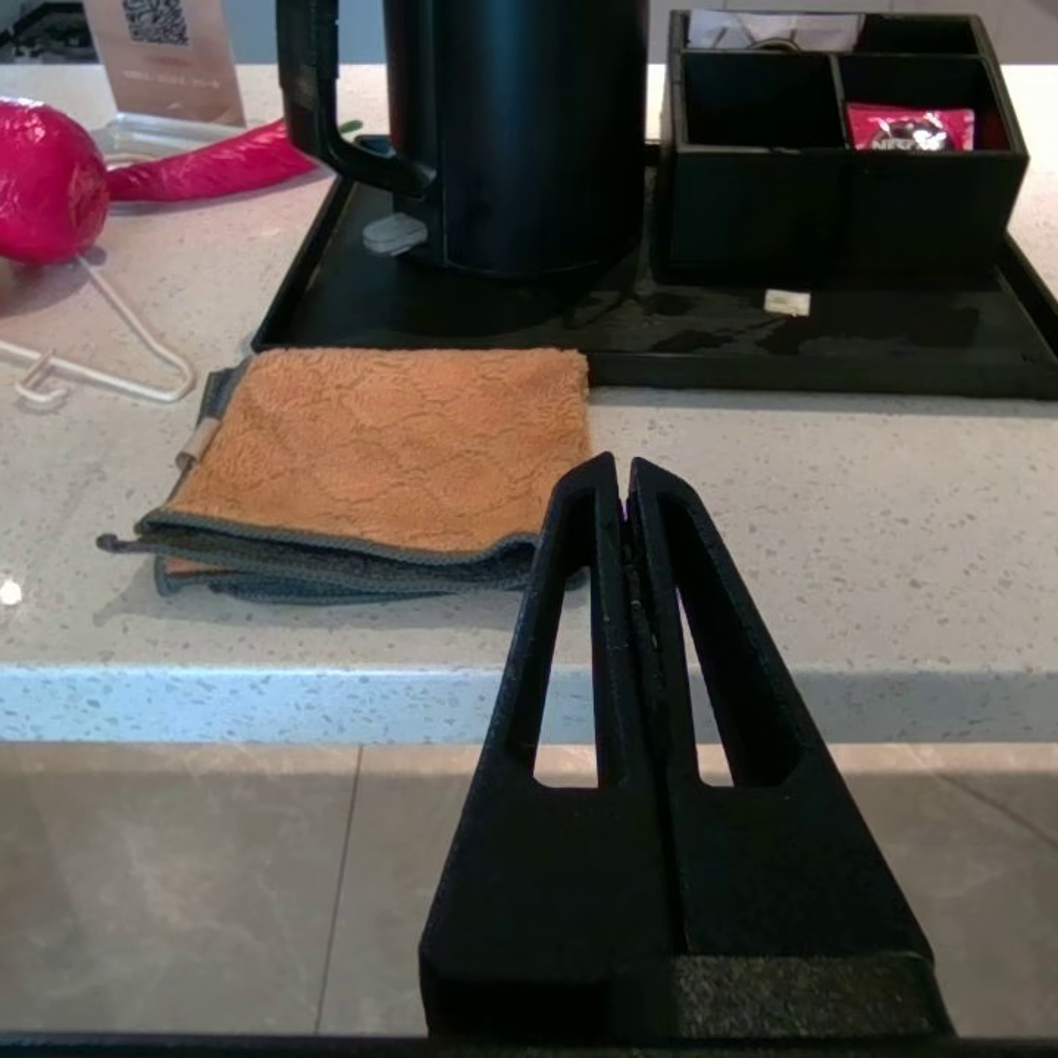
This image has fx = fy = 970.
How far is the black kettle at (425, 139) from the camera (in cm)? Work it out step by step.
Actual size ≈ 16.7 cm
Opposite edges: (291, 139), (642, 139)
Size in pixels = 642 - 291 = 351 px
Distance from the camera = focal length * actual size / size in pixels = 970 * 16.7 / 351 = 46.2 cm
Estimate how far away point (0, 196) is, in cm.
43.4
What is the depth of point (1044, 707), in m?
0.308
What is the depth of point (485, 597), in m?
0.313
